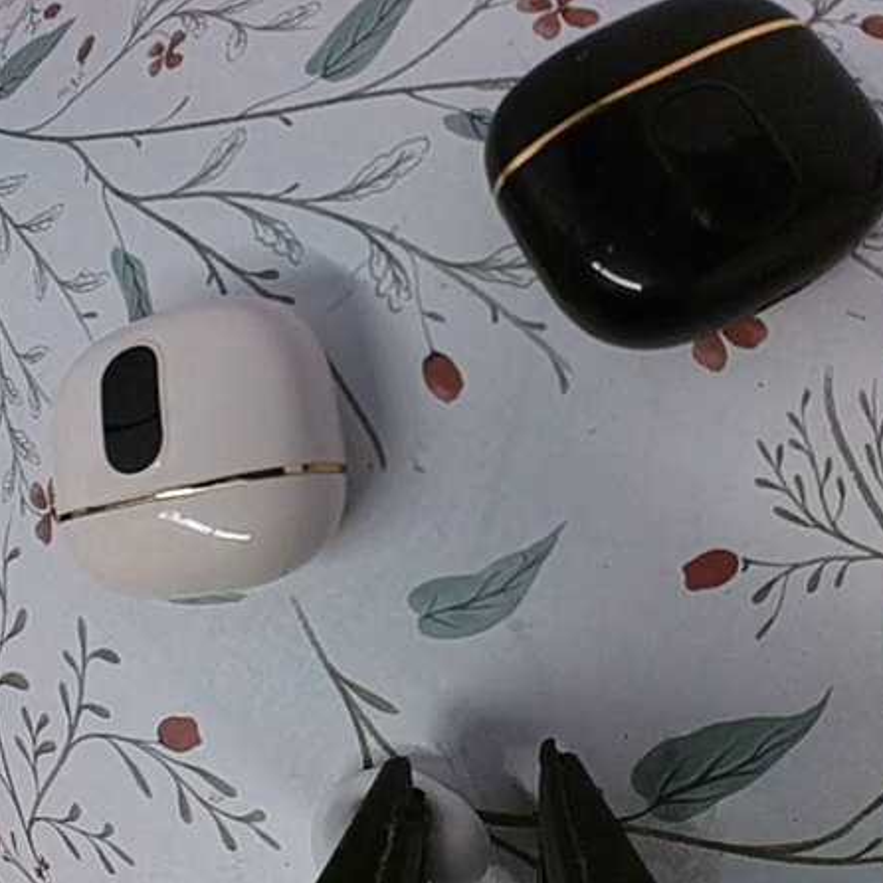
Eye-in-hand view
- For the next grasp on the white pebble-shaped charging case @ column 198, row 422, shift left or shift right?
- left
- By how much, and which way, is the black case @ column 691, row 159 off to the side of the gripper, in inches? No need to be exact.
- right: 1 inch
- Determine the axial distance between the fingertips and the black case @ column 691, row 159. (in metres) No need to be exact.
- 0.02 metres
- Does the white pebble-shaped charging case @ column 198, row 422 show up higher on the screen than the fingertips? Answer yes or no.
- yes
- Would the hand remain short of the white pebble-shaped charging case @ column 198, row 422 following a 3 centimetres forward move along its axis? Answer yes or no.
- no
